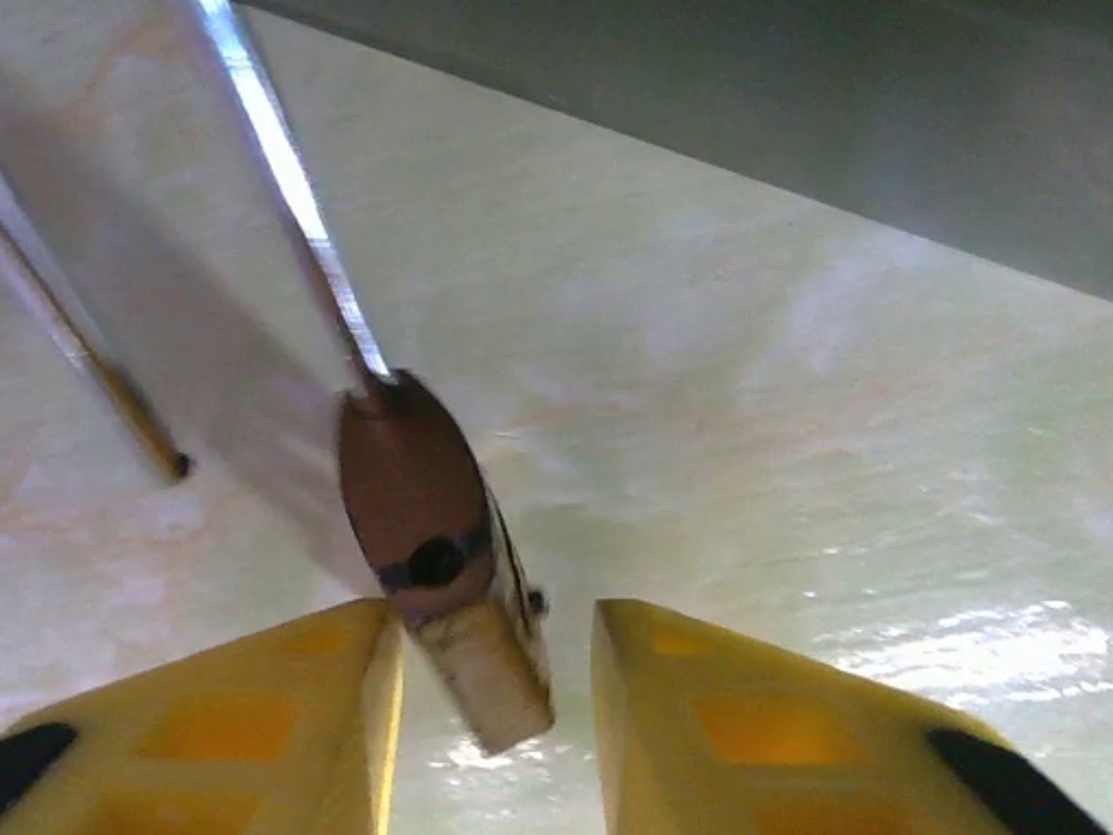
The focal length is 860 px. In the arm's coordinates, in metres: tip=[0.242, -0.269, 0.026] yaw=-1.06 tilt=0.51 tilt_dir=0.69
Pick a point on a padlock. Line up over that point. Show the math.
Padlock: pixel (431, 551)
Spot straight below the gripper: (495, 589)
Gap right in the picture ≈ -0.006 m
Gap up in the picture ≈ 0.007 m
Picture right, in the arm's axes = (cos(yaw), sin(yaw)) = (cos(-1.06), sin(-1.06)) = (0.489, -0.872)
Picture up, in the arm's axes = (-sin(yaw), cos(yaw)) = (0.872, 0.489)
Move = gap right · picture right + gap up · picture up = -0.006 · (0.489, -0.872) + 0.007 · (0.872, 0.489) = (0.003, 0.009) m
Goal = tip + move = (0.242, -0.269) + (0.003, 0.009) = (0.245, -0.260) m
Length of the move = √(0.003² + 0.009²) = 0.009 m
Lined up before the move (within 0.02 m)? 0.009 < 0.02, so yes
